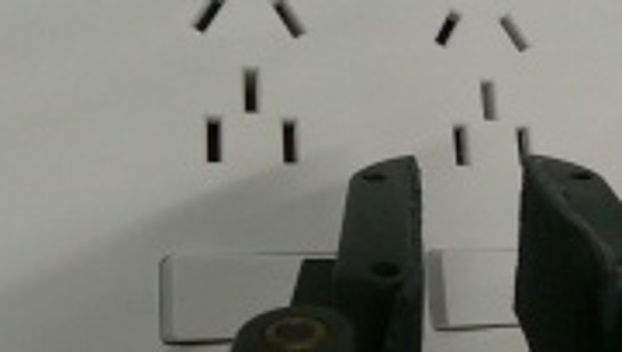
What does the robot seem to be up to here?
Reaching toward a socket panel

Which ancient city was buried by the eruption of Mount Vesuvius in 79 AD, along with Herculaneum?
The Roman city of Pompeii was buried by that eruption.

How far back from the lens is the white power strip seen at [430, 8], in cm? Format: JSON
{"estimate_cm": 14.3}

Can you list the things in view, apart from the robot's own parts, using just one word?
Sockets

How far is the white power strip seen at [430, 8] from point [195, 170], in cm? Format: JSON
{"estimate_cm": 5.4}

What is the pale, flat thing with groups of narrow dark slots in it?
A panel of electrical sockets

